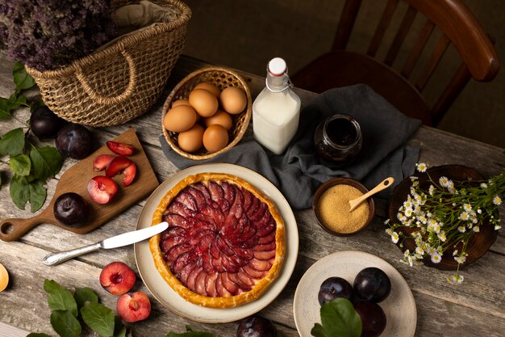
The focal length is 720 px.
The camera's distance to the dark wooden bowl near x=424, y=183 comes out to 4.0 feet.
The Euclidean distance from the gray linen cloth near x=305, y=162 to the kitchen knife near x=107, y=243 measures 1.2 feet.
The picture puts the gray linen cloth at a depth of 4.1 feet.
